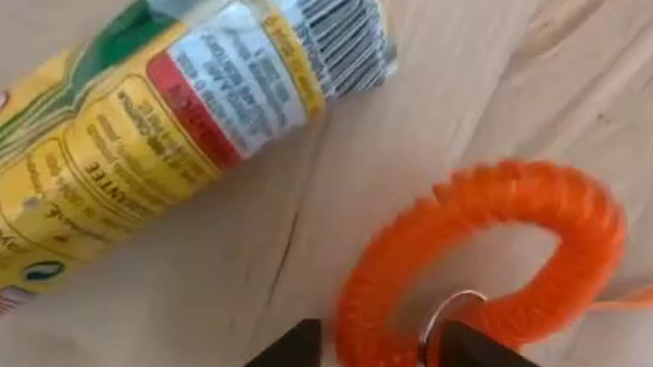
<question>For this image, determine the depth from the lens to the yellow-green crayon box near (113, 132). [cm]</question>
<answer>In camera coordinates, the yellow-green crayon box near (113, 132) has a depth of 6.6 cm.</answer>
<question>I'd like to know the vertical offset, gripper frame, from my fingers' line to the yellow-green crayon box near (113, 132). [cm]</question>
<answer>According to the wrist camera, the yellow-green crayon box near (113, 132) sits relative to the claw's center line at 4.7 cm up.</answer>
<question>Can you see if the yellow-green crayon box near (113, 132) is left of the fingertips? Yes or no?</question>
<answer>yes</answer>
